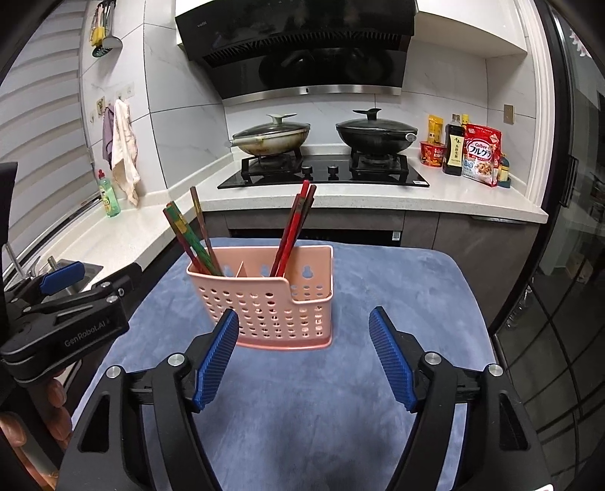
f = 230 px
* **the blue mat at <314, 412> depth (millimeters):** 253
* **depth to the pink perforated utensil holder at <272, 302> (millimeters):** 285
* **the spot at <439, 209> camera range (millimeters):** 621
